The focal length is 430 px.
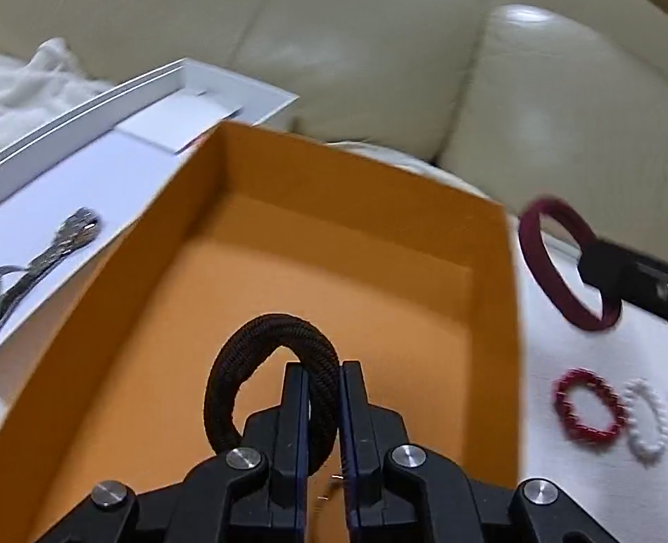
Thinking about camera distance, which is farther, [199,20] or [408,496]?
[199,20]

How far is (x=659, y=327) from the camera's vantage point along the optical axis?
0.35 m

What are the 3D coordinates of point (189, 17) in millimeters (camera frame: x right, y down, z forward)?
(-157, -280, 394)

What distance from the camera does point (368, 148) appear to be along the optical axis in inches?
16.58

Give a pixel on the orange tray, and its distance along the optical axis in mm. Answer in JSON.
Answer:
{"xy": [204, 273], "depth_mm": 254}

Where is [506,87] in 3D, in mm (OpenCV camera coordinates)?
(190, -199, 411)

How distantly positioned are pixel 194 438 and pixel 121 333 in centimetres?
6.9

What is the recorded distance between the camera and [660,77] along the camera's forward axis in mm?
381

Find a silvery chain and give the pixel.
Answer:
[50, 256]

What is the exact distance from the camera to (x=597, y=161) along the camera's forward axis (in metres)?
0.39

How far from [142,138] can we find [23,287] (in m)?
0.18

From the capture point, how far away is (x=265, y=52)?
397mm

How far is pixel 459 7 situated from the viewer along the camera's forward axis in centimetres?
42.0

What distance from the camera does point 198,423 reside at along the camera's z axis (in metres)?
0.19

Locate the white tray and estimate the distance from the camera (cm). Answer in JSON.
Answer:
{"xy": [50, 203], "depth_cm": 26.0}

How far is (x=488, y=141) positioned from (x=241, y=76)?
0.26m

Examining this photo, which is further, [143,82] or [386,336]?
[143,82]

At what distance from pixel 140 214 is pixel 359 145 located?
27.4 cm

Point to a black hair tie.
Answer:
[240,379]

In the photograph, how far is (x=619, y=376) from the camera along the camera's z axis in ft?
0.93

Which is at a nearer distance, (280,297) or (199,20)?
(280,297)
